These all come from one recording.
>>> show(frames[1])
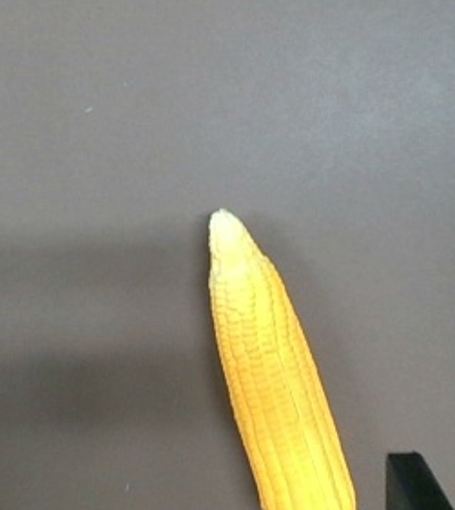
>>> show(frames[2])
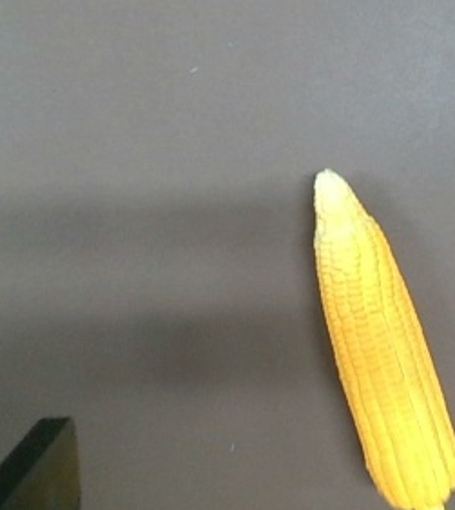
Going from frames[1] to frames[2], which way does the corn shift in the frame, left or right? right
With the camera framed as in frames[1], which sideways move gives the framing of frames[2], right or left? left
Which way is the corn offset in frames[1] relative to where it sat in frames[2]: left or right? left
